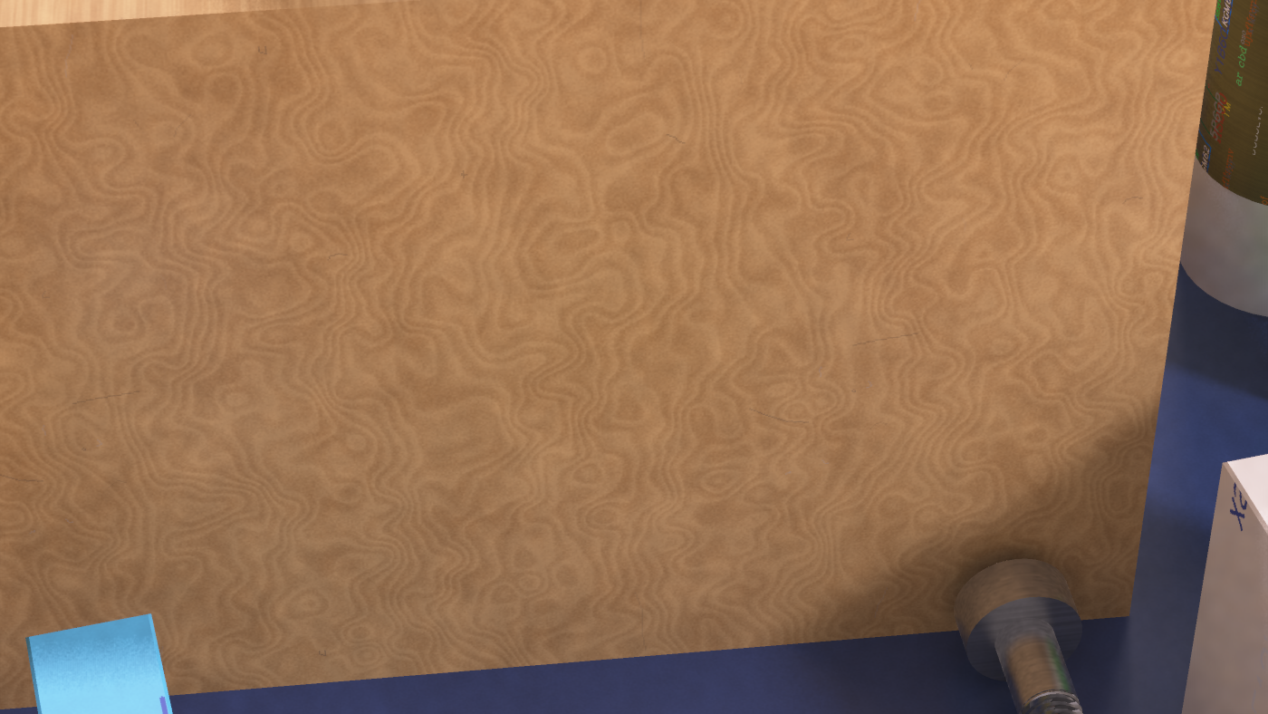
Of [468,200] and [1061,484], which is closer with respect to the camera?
[468,200]

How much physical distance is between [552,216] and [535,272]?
1.7 cm

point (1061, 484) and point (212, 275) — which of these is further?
point (1061, 484)

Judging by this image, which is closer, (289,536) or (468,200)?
(468,200)

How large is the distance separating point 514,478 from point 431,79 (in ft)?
0.400

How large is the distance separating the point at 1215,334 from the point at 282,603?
0.297 m

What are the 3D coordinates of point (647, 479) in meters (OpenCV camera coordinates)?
(0.003, 0.030, 0.755)

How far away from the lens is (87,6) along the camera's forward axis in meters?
0.656

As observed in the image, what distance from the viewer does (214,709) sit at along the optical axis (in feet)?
2.565

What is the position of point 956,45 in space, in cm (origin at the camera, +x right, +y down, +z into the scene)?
(7.2, -7.0, 68.1)

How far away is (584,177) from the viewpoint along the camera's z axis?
69.3 centimetres

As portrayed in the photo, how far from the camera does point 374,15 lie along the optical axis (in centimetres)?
65.9

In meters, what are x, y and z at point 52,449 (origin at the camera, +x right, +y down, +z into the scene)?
(-0.139, 0.022, 0.728)

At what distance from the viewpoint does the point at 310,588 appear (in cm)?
76.7

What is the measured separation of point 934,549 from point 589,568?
0.089m

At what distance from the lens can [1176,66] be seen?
0.692m

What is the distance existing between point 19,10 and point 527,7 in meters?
0.109

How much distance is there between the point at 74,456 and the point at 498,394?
0.337ft

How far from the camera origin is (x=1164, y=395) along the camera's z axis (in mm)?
874

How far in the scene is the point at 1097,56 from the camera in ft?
2.255

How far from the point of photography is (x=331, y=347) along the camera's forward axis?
71.7 centimetres
